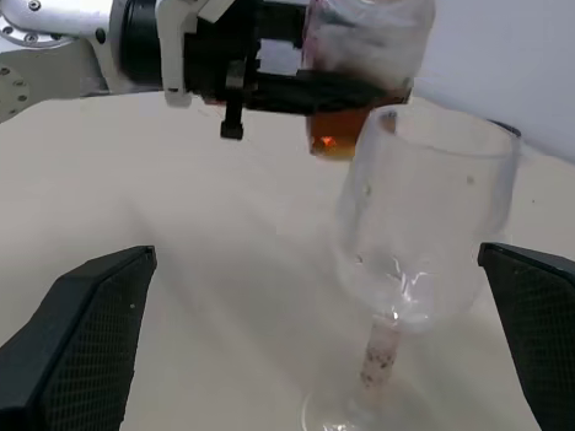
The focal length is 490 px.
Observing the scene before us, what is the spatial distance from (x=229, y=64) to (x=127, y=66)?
0.196ft

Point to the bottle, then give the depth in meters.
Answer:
(365, 37), 0.255 meters

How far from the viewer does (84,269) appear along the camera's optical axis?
0.08 meters

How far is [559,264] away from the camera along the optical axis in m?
0.09

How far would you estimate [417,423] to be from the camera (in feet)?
0.91

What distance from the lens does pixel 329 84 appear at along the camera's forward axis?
0.27 m

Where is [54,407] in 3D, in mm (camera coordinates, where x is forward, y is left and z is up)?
(59, 29, -24)

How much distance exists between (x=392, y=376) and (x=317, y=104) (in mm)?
172

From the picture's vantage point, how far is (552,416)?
0.262ft

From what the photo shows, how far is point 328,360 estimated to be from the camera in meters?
0.31

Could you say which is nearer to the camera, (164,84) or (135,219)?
(164,84)

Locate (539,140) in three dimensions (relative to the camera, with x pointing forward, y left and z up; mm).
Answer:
(693, -357, 106)

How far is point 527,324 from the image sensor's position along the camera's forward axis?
88mm

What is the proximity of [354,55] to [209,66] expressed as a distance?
7.8cm

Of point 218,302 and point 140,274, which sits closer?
point 140,274

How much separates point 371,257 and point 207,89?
13.4 cm

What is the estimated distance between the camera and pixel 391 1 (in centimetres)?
24.3

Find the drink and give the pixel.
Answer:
(337, 127)

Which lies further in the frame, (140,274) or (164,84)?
(164,84)
